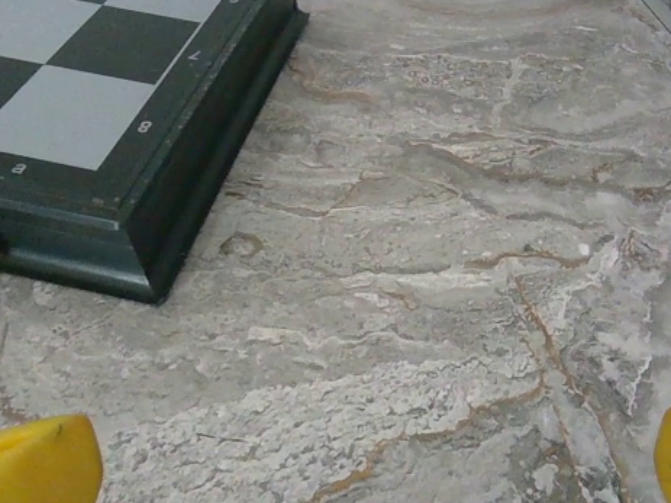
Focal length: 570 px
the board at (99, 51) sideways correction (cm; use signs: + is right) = -9.6
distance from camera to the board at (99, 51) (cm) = 19.6
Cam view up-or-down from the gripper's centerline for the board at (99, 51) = up
